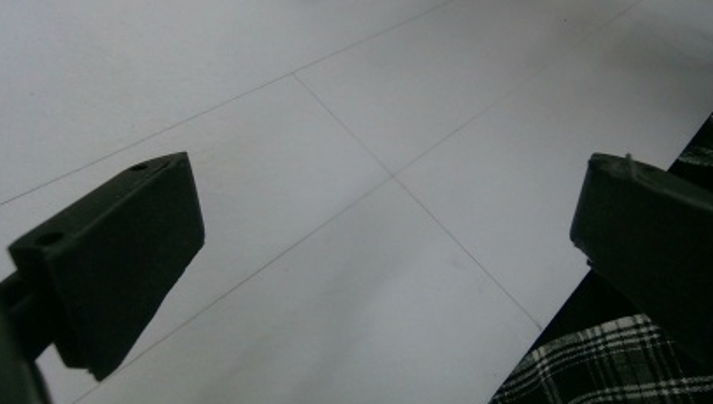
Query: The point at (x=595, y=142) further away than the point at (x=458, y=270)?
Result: Yes
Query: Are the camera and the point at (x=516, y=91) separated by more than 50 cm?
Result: No
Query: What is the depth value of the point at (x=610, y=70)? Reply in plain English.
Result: The depth at the point at (x=610, y=70) is 29.6 cm.
